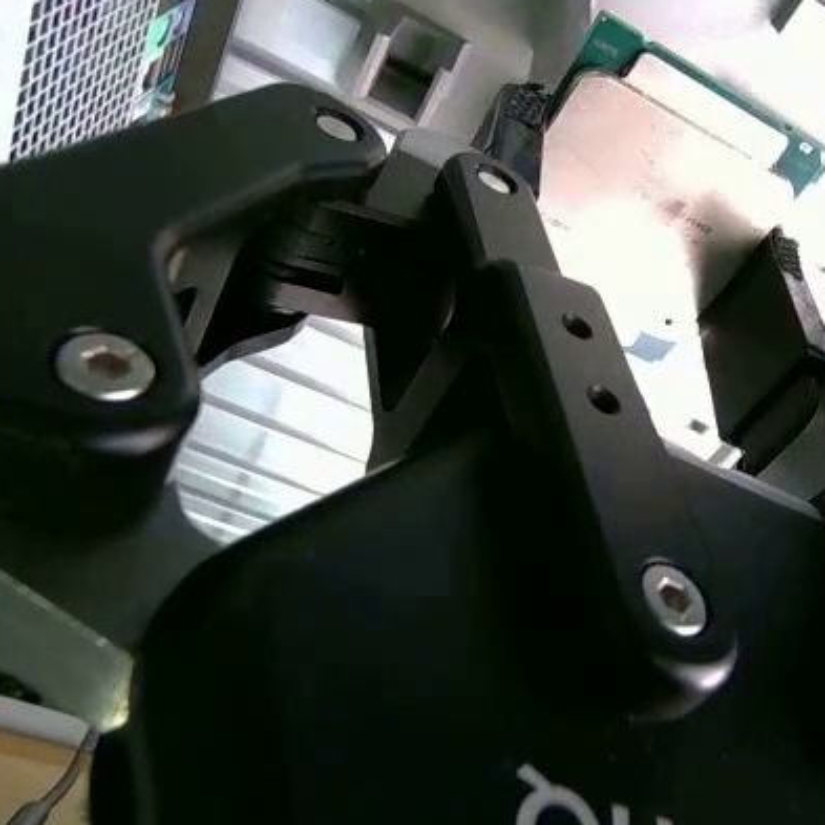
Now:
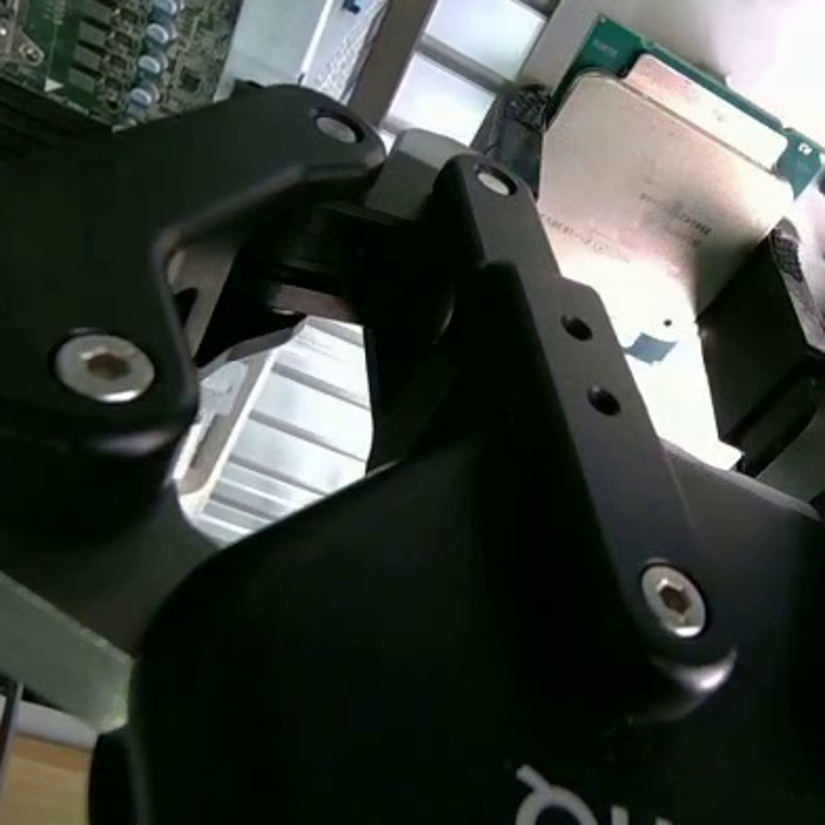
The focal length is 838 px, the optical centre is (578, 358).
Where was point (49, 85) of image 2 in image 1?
out of view
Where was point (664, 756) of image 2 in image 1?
on the gripper
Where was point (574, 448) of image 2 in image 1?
on the gripper
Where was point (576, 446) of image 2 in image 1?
on the gripper
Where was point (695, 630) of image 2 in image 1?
on the gripper
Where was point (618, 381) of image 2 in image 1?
on the gripper
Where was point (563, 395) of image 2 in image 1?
on the gripper
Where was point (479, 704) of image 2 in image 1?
on the gripper
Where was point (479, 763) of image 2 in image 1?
on the gripper
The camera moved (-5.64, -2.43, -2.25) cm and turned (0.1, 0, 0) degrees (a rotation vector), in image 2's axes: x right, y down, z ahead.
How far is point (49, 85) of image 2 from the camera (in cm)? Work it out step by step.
Same point in image 1: out of view, so can't triangulate
Depth ~ 33.7 cm
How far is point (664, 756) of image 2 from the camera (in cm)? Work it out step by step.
Same point in image 1: it moves with the camera, so can't triangulate
Depth ~ 6.5 cm
